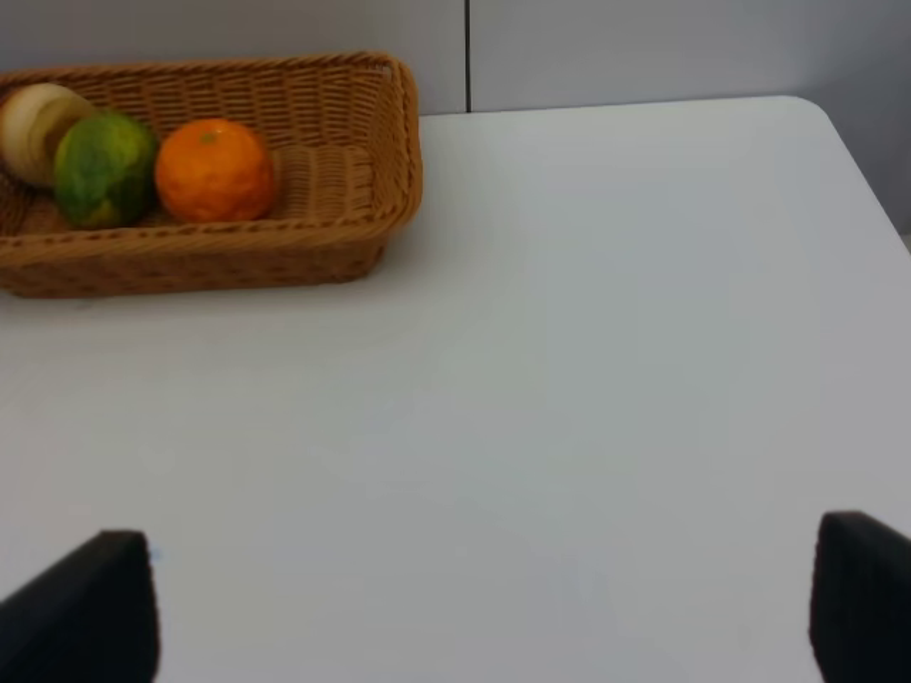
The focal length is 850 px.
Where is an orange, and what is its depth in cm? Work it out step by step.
Location: (214, 167)
Opposite edges: (155, 170), (272, 170)
Size in the image = 272 − 155 = 117 px
Real size ≈ 7.0 cm
Depth = focal length × real size / size in the image = 850 × 7.0 / 117 = 50.9 cm
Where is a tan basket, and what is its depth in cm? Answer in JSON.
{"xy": [336, 114], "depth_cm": 61.7}
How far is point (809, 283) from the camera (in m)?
0.53
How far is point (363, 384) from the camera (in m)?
0.49
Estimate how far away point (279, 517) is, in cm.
43.2
